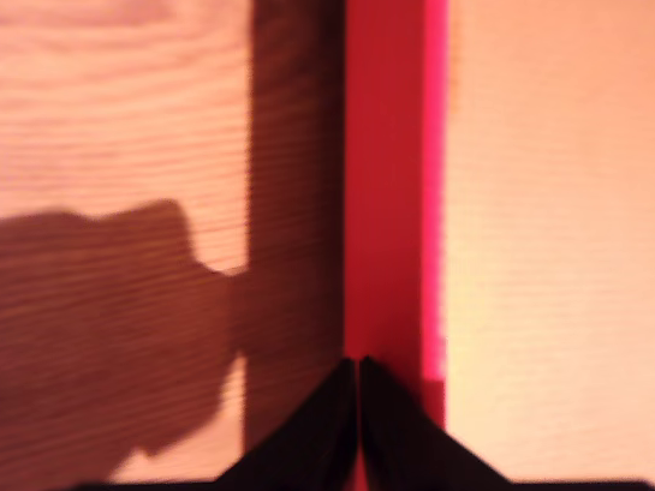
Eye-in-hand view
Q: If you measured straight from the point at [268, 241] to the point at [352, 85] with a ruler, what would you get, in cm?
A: 6.0 cm
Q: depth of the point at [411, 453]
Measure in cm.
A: 8.5 cm
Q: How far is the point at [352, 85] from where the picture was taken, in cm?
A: 14.9 cm
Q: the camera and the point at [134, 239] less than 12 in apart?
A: yes
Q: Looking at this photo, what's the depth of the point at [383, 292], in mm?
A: 124 mm
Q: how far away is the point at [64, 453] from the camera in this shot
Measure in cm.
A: 13.9 cm
